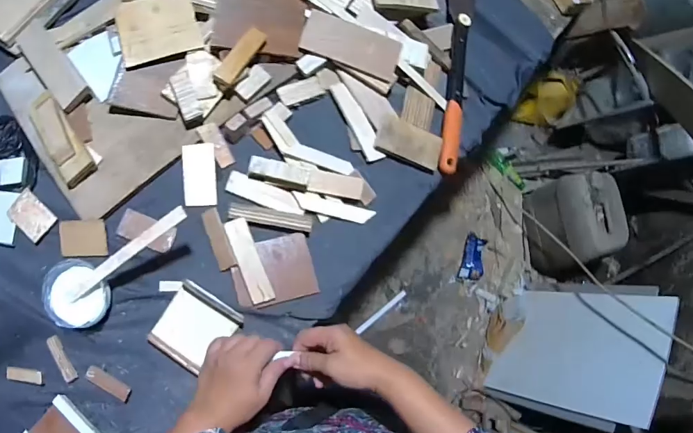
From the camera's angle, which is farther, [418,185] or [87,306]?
[418,185]

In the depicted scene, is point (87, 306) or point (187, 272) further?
point (187, 272)

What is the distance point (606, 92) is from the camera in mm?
1671

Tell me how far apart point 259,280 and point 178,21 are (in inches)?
15.94

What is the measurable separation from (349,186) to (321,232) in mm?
78

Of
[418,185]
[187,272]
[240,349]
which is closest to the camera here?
[240,349]

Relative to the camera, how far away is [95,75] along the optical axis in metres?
0.551

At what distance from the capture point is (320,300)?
0.584 m

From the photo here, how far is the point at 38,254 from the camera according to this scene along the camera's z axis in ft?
1.649

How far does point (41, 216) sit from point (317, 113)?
1.477 ft

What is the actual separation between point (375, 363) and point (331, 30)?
1.654ft

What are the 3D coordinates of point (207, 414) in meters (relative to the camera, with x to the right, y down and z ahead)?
(-0.135, 0.194, 0.372)

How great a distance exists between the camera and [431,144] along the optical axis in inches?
26.93

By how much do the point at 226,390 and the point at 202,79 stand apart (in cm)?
42.6

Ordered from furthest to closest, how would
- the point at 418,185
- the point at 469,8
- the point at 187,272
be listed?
1. the point at 469,8
2. the point at 418,185
3. the point at 187,272

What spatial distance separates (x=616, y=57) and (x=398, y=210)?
1587mm

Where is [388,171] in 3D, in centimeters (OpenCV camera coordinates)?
(6.6, -7.1, 66.8)

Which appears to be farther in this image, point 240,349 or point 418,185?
point 418,185

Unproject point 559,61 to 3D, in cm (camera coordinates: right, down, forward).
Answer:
(93.3, -68.2, 159.9)

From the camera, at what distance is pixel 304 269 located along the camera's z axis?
1.932 ft

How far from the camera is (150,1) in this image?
1.796ft

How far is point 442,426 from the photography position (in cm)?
38.0

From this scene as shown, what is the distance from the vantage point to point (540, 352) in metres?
1.233
